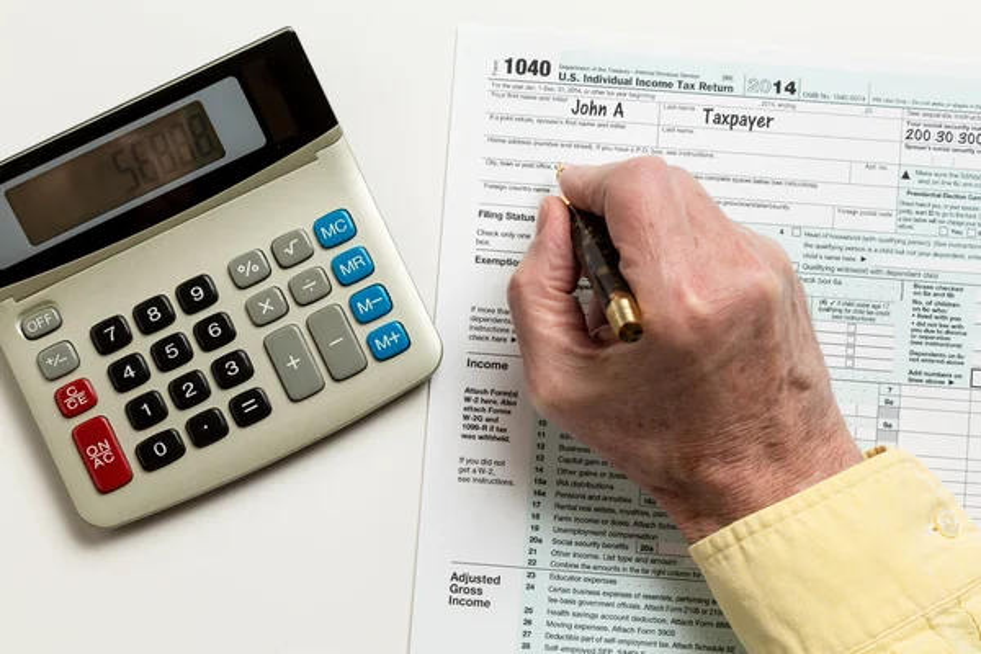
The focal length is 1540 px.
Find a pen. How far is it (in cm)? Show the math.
Location: (604, 270)
Endpoints: (559, 164), (635, 342)
Size in the image = √((635 - 559)² + (342 - 164)²) = 194 px
Actual size ≈ 6.6 cm
Depth = focal length × actual size / size in the image = 1540 × 6.6 / 194 = 52.4 cm
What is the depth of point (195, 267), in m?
0.567
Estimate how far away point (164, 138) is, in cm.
55.8
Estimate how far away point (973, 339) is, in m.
0.594
